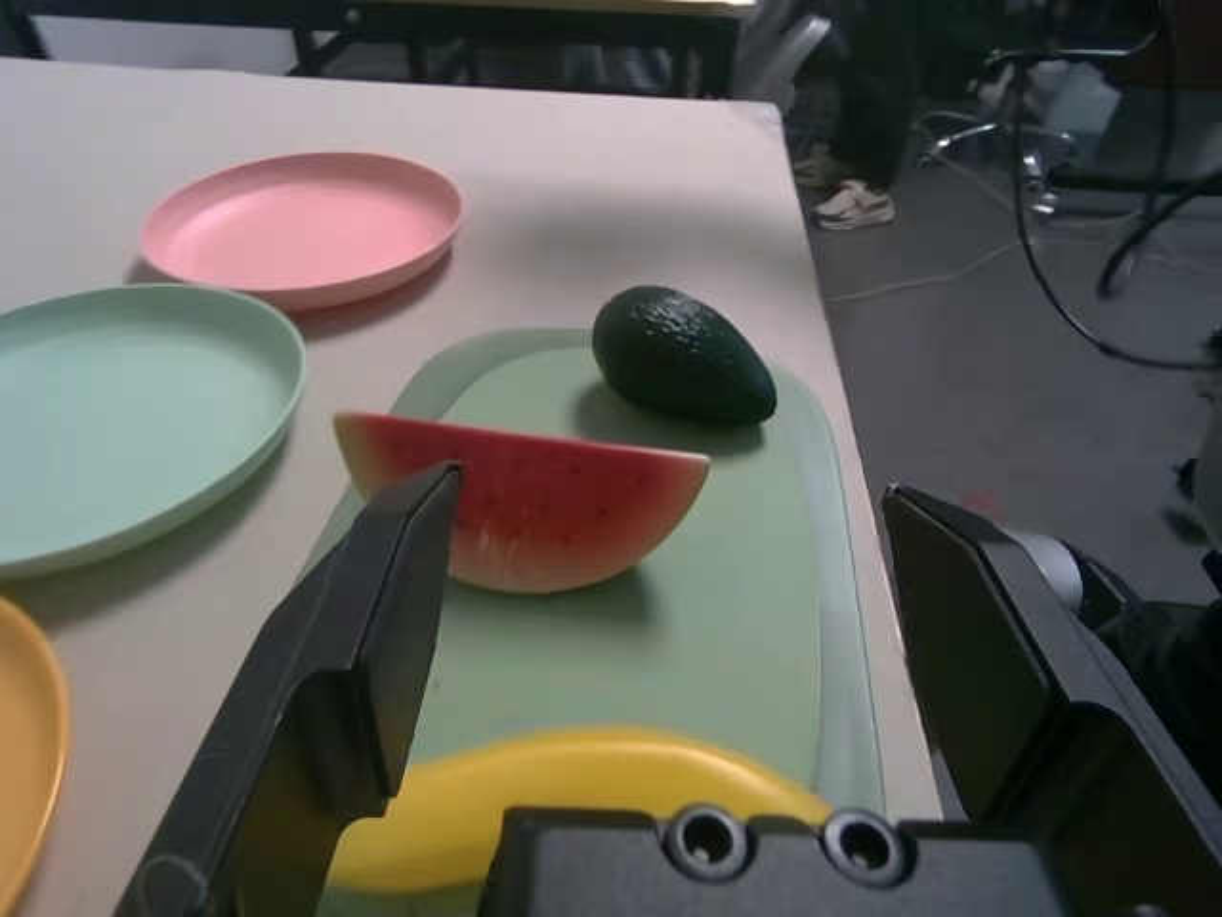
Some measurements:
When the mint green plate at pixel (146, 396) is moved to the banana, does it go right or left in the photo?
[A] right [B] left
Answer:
[A]
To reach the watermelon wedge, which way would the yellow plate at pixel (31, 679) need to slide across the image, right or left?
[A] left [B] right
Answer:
[B]
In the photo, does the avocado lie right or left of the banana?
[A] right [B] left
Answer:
[A]
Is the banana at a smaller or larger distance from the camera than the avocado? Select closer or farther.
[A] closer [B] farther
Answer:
[A]
